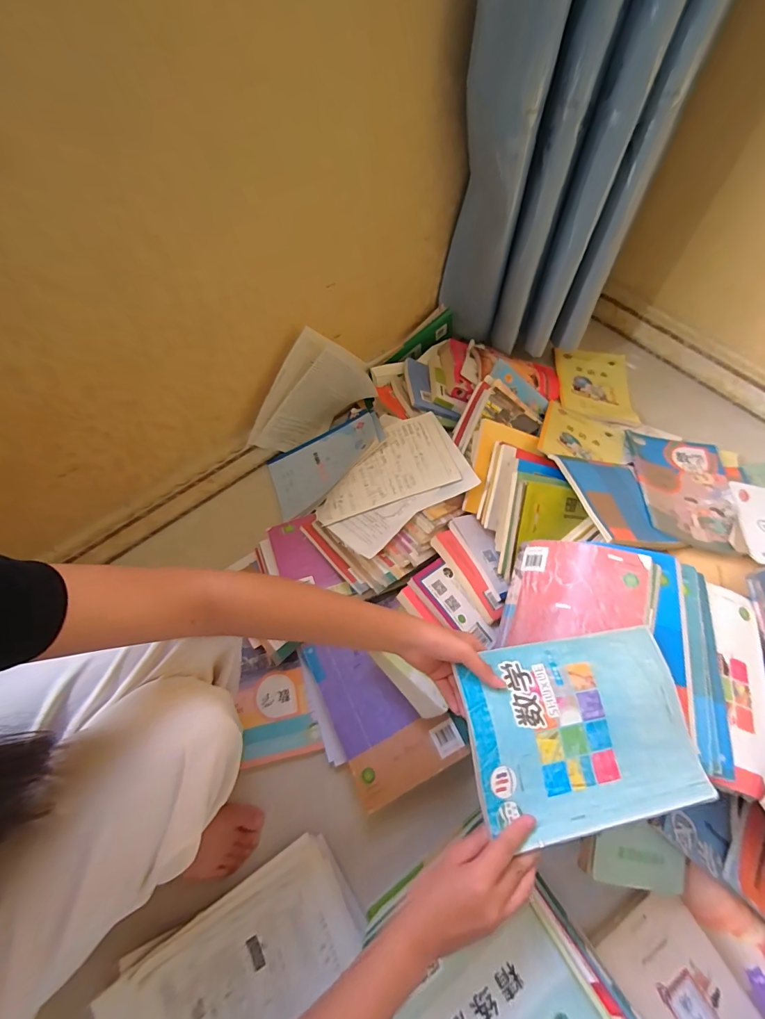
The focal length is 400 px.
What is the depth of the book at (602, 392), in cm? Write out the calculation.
Edge pixels: (554, 352), (639, 423)
True size: about 26.6 cm
Apparent size = sqrt((639 - 554)^2 + (423 - 352)^2) = 111 px
Depth = focal length * true size / apparent size = 400 * 26.6 / 111 = 95.9 cm
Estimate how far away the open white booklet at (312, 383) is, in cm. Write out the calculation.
Edge pixels: (336, 343), (270, 454)
True size: about 26.7 cm
Apparent size = sqrt((336 - 270)^2 + (454 - 343)^2) = 129 px
Depth = focal length * true size / apparent size = 400 * 26.7 / 129 = 82.8 cm
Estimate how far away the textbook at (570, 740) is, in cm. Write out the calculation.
Edge pixels: (473, 761), (681, 707)
True size: about 23.4 cm
Apparent size = sqrt((681 - 473)^2 + (761 - 707)^2) = 215 px
Depth = focal length * true size / apparent size = 400 * 23.4 / 215 = 43.5 cm
